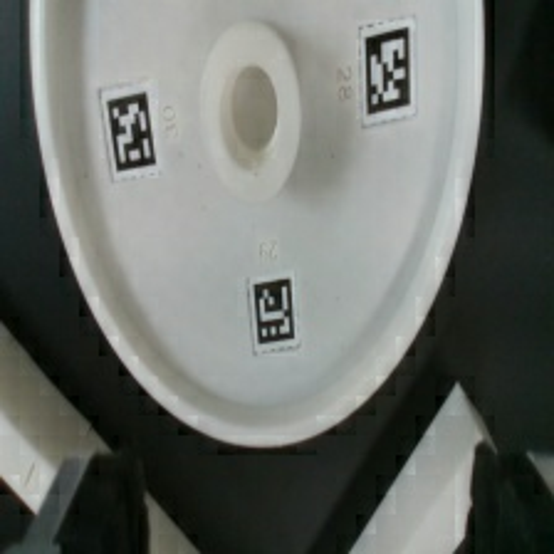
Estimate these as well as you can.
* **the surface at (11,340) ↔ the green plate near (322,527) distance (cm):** Not visible
* **the surface at (302,392) z-depth (cm):** 21.8
* **can see the disc:** Yes
